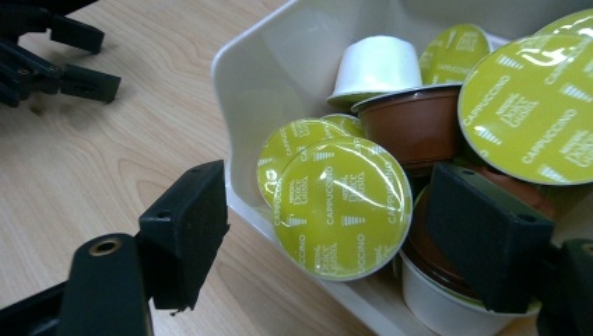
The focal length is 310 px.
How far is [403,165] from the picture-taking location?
0.401 feet

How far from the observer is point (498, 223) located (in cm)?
6.6

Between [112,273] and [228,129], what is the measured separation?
0.279 ft

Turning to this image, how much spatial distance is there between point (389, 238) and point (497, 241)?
0.04 metres

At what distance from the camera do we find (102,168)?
225 millimetres

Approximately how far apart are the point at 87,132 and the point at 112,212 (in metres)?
0.09

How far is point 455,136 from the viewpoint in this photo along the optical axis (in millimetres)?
115

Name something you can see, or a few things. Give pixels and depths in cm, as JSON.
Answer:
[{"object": "white tray", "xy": [241, 91], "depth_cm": 12.7}, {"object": "brown capsule", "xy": [413, 122], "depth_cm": 11.7}, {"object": "white capsule", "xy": [374, 66], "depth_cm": 14.3}]

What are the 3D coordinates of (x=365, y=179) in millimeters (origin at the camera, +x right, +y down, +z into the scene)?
(25, 4, 111)

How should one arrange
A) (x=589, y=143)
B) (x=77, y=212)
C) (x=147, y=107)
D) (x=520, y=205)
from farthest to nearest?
(x=147, y=107)
(x=77, y=212)
(x=589, y=143)
(x=520, y=205)

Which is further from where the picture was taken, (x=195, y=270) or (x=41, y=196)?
(x=41, y=196)

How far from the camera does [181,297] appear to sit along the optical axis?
0.07 meters

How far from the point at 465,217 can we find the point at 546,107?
0.187 feet

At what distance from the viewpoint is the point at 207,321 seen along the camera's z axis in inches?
6.37

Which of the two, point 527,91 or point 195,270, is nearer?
point 195,270

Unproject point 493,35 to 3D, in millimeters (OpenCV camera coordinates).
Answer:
(102, -68, 157)

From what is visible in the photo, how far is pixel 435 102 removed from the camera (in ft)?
0.37

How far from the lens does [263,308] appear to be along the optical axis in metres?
0.16
